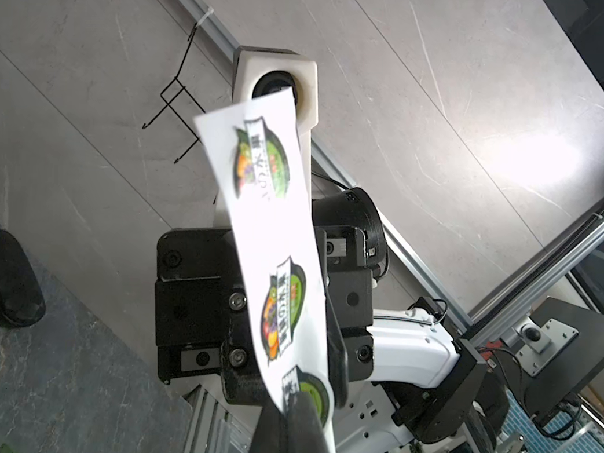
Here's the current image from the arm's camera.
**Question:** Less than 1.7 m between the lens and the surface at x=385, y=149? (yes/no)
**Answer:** Yes

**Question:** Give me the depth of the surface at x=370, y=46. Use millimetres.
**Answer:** It's about 678 mm away.

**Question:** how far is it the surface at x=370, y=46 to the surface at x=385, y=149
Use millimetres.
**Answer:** Close to 175 mm.

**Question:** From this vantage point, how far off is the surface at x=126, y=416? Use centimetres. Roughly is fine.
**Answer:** That's 60 cm.

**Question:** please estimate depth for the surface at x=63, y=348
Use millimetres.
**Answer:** It's 576 mm away.

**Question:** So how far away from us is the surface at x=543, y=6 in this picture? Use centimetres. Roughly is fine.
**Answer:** The depth is 68 cm.

